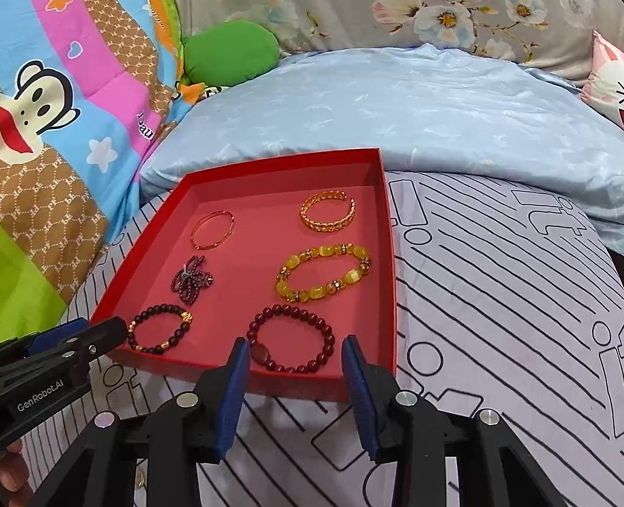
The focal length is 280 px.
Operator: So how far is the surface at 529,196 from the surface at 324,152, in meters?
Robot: Estimated: 0.254 m.
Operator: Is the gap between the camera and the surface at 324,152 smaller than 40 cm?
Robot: Yes.
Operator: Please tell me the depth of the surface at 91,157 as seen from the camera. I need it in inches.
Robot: About 13.1 in.
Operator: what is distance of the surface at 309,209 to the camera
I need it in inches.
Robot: I'd estimate 12.0 in.
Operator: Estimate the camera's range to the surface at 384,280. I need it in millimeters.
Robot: Close to 216 mm.
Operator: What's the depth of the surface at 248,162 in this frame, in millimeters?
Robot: Around 314 mm.
